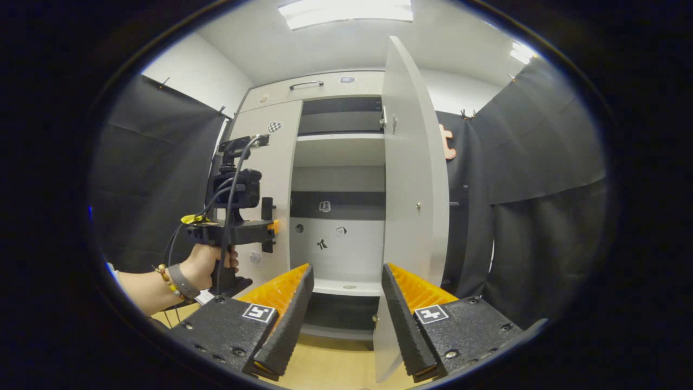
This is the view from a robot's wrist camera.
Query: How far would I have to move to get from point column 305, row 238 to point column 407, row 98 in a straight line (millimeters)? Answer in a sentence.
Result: The segment joining point column 305, row 238 and point column 407, row 98 has a length of 693 mm.
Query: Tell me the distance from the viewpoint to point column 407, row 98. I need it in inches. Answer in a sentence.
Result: Measured from the camera, point column 407, row 98 is 6.6 in away.
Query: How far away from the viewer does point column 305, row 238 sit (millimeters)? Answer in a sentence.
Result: From the lens, point column 305, row 238 is about 722 mm away.
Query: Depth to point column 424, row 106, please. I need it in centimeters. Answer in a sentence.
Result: The z-distance from the camera to point column 424, row 106 is 13.3 cm.
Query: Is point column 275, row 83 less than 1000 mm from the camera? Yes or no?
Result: yes
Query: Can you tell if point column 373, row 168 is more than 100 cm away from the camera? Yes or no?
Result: no
